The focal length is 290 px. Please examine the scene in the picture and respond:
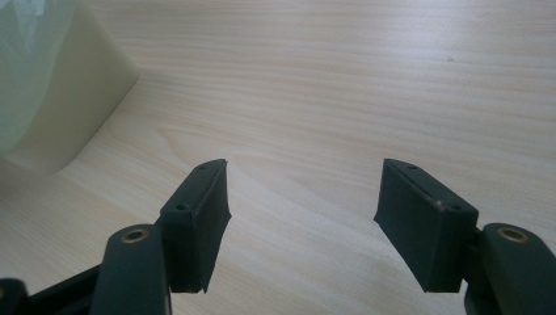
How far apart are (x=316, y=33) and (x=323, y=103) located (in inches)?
3.24

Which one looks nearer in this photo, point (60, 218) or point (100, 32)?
point (60, 218)

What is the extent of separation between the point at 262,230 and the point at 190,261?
0.104 meters

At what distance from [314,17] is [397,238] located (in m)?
0.235

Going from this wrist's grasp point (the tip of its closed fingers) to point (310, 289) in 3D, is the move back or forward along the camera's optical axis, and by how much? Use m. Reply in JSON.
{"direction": "forward", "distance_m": 0.035}

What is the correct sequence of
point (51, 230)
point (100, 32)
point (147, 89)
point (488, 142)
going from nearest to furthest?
point (488, 142) → point (51, 230) → point (100, 32) → point (147, 89)

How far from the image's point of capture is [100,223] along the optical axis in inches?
8.28

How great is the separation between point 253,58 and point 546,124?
21.2 centimetres

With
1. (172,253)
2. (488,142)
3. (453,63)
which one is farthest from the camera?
(453,63)

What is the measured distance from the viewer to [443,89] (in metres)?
0.187

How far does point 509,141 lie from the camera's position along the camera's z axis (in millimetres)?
157

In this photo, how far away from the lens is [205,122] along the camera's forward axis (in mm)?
235

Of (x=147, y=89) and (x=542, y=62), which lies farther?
(x=147, y=89)

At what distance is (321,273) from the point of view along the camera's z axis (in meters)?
0.150

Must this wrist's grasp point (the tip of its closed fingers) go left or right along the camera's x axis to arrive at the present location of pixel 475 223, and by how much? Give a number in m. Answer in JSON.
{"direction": "right", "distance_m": 0.039}

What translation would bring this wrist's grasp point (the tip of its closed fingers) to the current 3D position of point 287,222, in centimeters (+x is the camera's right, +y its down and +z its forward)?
(-0.3, 3.2, 5.8)

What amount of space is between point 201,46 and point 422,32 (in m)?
0.207

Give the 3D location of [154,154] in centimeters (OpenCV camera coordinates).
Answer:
(-10.1, -0.3, 23.3)

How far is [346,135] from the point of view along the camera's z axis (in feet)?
0.621

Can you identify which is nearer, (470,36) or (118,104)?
(470,36)

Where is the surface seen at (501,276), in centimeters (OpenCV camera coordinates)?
(4.4, 2.3, 5.5)

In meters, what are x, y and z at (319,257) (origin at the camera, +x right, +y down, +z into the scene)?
(0.023, 0.054, 0.155)

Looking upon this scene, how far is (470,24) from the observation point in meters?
0.208

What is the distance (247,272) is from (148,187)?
106 millimetres

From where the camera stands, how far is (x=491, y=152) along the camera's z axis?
6.18 inches

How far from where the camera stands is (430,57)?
8.00 inches

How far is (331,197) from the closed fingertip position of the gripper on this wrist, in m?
0.065
